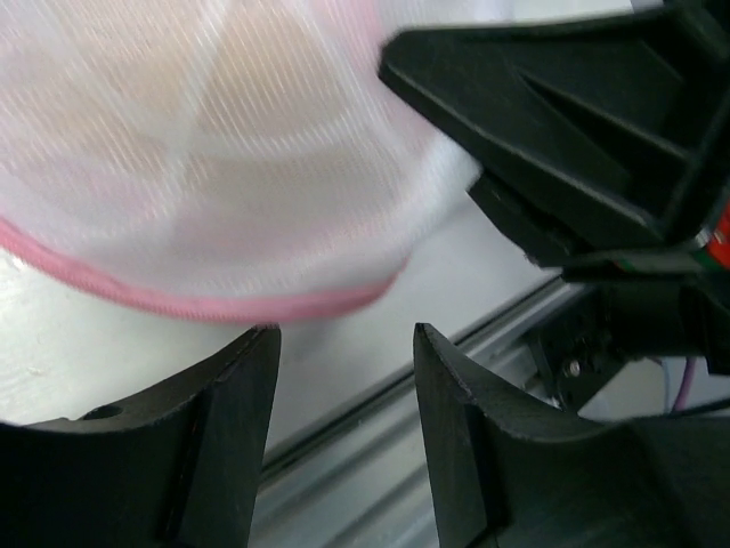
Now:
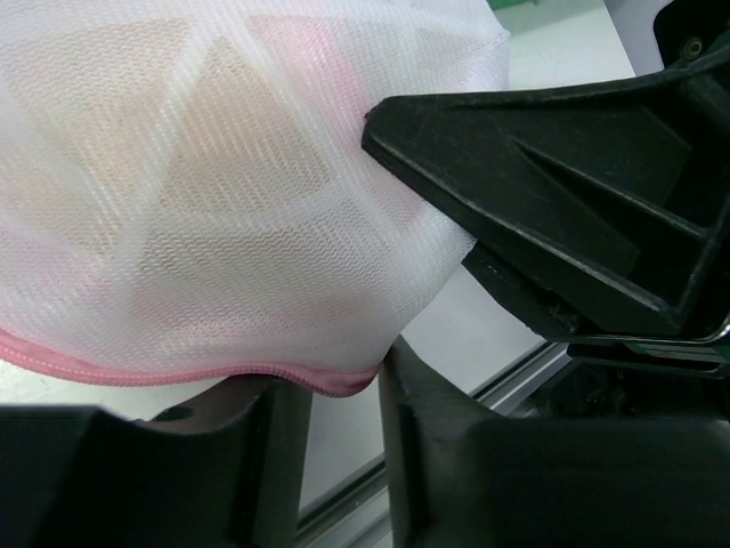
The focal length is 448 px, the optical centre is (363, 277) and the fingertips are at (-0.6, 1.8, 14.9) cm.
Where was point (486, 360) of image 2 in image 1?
[481, 299]
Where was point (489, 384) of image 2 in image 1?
[484, 323]
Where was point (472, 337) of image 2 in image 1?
[469, 277]
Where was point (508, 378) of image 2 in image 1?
[500, 319]
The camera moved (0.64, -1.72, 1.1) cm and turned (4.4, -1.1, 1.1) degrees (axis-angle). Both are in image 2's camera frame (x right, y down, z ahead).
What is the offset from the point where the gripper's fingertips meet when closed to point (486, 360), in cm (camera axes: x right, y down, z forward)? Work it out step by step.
Match in image 1: (481, 299)
Lens distortion: small
Without the rotation = (481, 299) rotated by (-4.4, 1.1, -1.1) degrees = (492, 332)
Disparity in y = 332 − 360 = -28 px
Pixels from centre = 332 − 277 = 55 px
Depth = (focal length × move down − pixels from centre × move ahead) ÷ disparity = (448 × (-1.72) − 55 × 1.1) ÷ (-28) = (-770.56 − 60.5) ÷ (-28) = -831.06 ÷ (-28) = 29.7 cm
Right of the camera = (x − centre x) × depth ÷ focal length = (486 − 363) × 29.7 ÷ 448 = 8.2 cm
Down from the camera = (y − centre y) × depth ÷ focal length = (360 − 277) × 29.7 ÷ 448 = 5.5 cm
Offset = (right, down, depth) − fingertips = (8.2, 5.5, 29.7) − (-0.6, 1.8, 14.9) = (8.8, 3.7, 14.8) cm
Is that point where the fingertips would close? no
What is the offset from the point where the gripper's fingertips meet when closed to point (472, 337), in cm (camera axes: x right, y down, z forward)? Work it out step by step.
Match in image 1: (469, 277)
Lens distortion: small
Without the rotation = (469, 277) rotated by (-4.4, 1.1, -1.1) degrees = (479, 309)
Disparity in y = 309 − 337 = -28 px
Pixels from centre = 309 − 277 = 32 px
Depth = (focal length × move down − pixels from centre × move ahead) ÷ disparity = (448 × (-1.72) − 32 × 1.1) ÷ (-28) = (-770.56 − 35.2) ÷ (-28) = -805.76 ÷ (-28) = 28.8 cm
Right of the camera = (x − centre x) × depth ÷ focal length = (472 − 363) × 28.8 ÷ 448 = 7.0 cm
Down from the camera = (y − centre y) × depth ÷ focal length = (337 − 277) × 28.8 ÷ 448 = 3.9 cm
Offset = (right, down, depth) − fingertips = (7.0, 3.9, 28.8) − (-0.6, 1.8, 14.9) = (7.6, 2.1, 13.9) cm
Is that point where the fingertips would close? no
